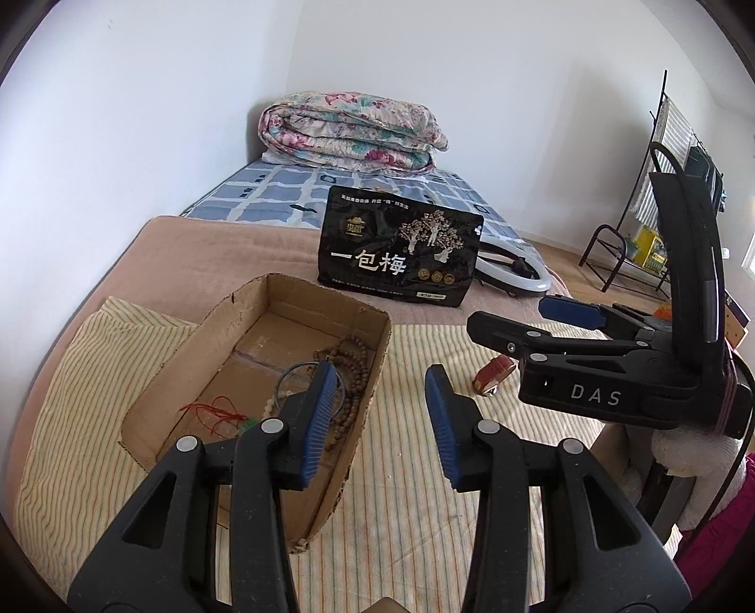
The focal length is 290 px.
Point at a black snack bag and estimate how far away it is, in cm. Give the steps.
Position in the image: (401, 250)
Edge pixels: (321, 232), (476, 262)
Apparent span = √((476 − 321)² + (262 − 232)²) = 158 px
Physical span ≈ 23.6 cm
Depth = focal length × physical span ÷ apparent span = 290 × 23.6 ÷ 158 = 43.3 cm
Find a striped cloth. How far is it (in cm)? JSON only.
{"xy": [415, 495], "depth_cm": 21.9}
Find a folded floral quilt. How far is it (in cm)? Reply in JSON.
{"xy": [349, 132], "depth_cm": 98.5}
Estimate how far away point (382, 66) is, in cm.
115.7
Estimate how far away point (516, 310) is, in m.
0.494
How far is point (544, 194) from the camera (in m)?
1.643
